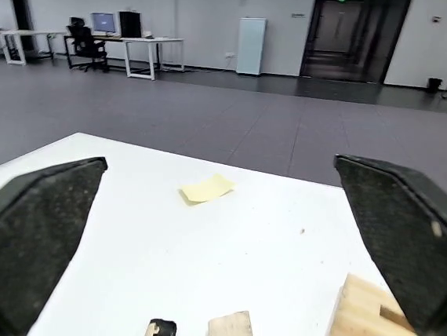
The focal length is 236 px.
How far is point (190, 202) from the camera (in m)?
0.391
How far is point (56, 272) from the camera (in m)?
0.070
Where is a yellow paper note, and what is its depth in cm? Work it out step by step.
Location: (208, 189)
Opposite edges: (186, 196), (230, 181)
Size in pixels = sqrt((230 - 186)^2 + (196 - 181)^2) = 46 px
Physical size: about 8.7 cm
Distance from the camera = focal length * physical size / size in pixels = 236 * 8.7 / 46 = 44.6 cm
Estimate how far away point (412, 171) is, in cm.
6.5
